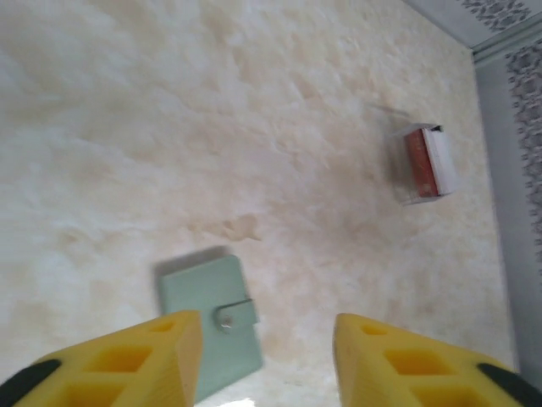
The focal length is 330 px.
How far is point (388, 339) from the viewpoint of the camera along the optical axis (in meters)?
0.073

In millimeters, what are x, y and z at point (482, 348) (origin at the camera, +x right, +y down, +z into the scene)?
(362, 238, 550)

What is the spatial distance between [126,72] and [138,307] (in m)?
0.198

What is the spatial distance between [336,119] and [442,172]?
0.518 feet

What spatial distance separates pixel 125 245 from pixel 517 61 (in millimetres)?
887

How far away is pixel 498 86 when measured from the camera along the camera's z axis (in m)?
0.752

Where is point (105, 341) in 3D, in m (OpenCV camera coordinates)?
(-0.035, 0.029, 0.072)

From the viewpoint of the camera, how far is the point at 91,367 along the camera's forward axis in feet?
0.211

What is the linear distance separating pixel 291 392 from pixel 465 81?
0.692 m

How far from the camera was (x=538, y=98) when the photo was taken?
0.688 meters

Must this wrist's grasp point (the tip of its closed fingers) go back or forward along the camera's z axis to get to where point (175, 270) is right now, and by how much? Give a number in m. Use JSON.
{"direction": "forward", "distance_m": 0.190}

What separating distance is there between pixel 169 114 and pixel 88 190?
3.88 inches

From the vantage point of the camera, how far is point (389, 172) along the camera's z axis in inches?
18.92

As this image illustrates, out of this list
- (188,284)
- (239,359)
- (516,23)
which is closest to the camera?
(188,284)

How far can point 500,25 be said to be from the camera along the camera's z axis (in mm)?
711

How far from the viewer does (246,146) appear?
13.60 inches

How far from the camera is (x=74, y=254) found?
0.797 ft

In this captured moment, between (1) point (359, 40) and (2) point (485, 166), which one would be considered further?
(2) point (485, 166)

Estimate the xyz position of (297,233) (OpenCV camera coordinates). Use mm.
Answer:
(35, 30, 366)

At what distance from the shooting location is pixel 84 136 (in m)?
0.260

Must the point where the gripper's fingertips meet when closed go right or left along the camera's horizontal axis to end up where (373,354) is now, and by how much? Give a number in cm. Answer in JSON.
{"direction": "right", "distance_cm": 2.1}

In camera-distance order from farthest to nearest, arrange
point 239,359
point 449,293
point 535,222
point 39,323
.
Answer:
point 535,222 → point 449,293 → point 239,359 → point 39,323

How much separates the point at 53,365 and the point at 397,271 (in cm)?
45.4

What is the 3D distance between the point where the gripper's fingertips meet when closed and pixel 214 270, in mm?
203

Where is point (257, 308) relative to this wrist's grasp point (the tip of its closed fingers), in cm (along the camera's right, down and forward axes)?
(-0.8, 6.4, 22.9)

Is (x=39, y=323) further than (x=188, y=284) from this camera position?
No
